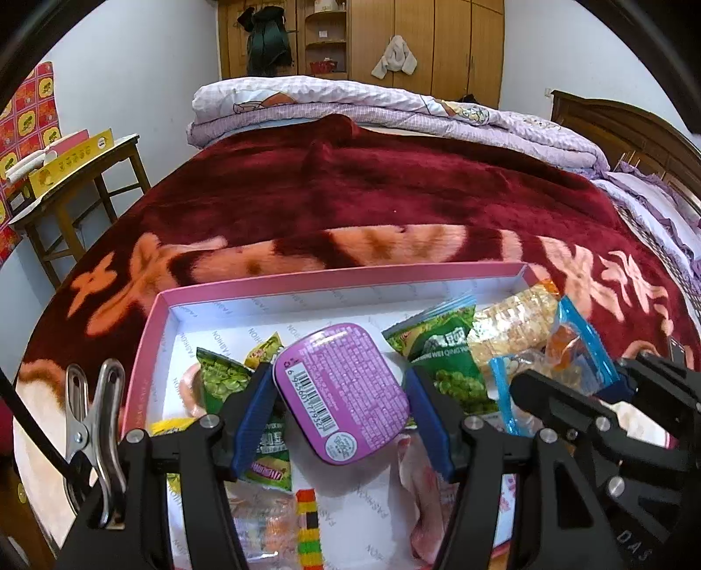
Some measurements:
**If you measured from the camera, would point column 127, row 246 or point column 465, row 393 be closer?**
point column 465, row 393

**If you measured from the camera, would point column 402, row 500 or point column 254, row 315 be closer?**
point column 402, row 500

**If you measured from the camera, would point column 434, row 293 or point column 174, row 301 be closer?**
point column 174, row 301

